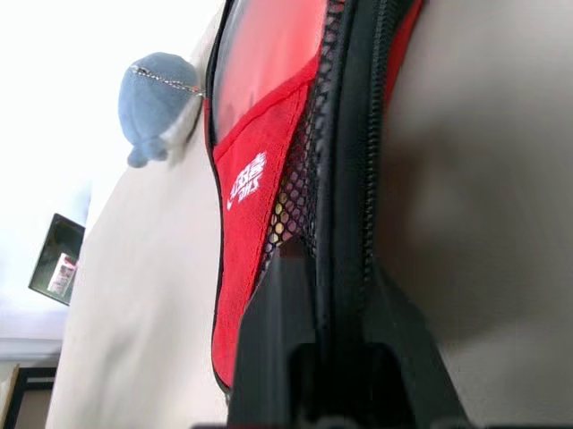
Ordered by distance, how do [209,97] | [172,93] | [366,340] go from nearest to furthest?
[366,340], [209,97], [172,93]

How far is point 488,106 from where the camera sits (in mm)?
108

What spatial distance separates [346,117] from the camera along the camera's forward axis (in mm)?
66

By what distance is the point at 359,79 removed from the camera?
6.8 cm

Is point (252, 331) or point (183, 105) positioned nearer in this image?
point (252, 331)

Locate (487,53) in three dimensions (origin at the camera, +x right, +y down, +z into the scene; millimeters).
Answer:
(67, -53, 116)

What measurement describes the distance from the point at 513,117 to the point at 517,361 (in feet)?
0.219

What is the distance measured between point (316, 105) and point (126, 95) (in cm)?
30.9

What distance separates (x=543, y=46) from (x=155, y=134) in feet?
1.018

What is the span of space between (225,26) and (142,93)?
0.128 metres

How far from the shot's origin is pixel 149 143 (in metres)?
0.342

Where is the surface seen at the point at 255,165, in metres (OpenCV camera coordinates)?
(-0.010, -0.018, 0.135)

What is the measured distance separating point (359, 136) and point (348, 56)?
0.016 meters

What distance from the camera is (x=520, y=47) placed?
0.108m

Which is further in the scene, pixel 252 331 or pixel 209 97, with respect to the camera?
pixel 209 97

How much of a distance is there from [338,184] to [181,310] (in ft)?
0.816

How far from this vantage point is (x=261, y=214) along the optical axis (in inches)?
4.80

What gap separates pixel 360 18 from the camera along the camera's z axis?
0.069 metres

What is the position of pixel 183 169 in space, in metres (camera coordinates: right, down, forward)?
(-0.107, -0.049, 0.386)

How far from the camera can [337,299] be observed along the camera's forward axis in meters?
0.064

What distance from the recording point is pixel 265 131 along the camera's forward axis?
139 mm

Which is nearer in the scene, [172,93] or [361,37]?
[361,37]

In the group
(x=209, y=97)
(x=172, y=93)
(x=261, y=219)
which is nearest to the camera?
(x=261, y=219)
